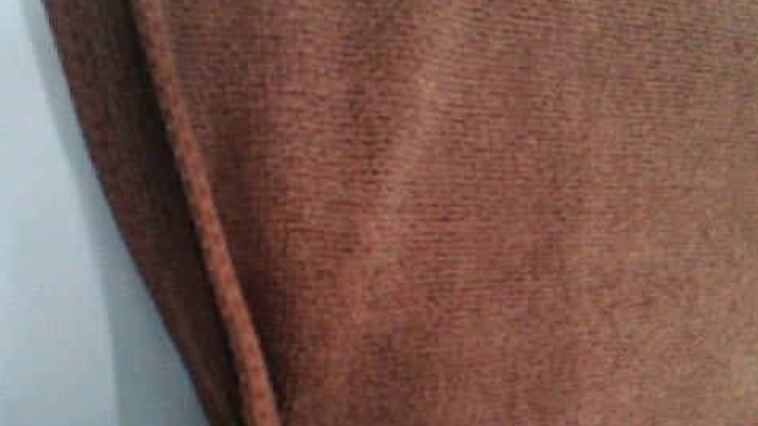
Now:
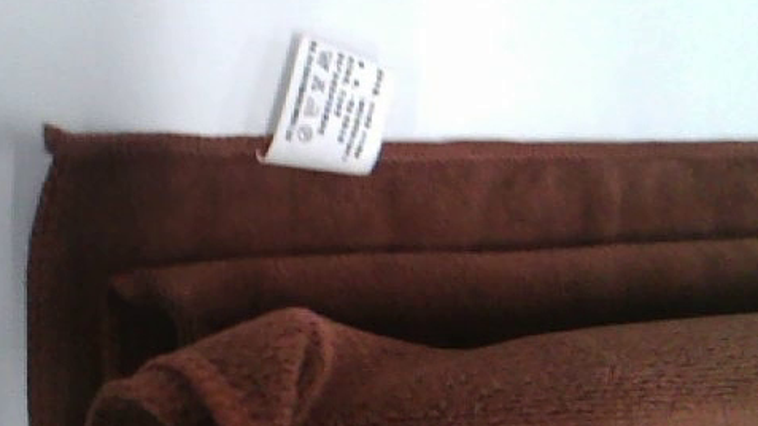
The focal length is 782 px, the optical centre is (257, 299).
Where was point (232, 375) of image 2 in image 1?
moved
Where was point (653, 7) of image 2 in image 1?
out of view
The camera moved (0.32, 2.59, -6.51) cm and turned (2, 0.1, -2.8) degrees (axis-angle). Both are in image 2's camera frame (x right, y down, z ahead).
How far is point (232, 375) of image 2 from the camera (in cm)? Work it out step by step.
Same point in image 1: it moved, so can't triangulate
Depth ≈ 12.1 cm
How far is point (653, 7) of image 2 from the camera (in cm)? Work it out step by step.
Same point in image 1: out of view, so can't triangulate
Depth ≈ 25.0 cm
